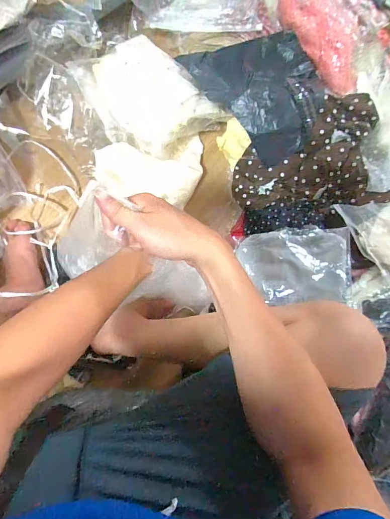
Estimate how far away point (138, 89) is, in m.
0.64
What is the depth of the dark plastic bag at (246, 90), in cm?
65.6
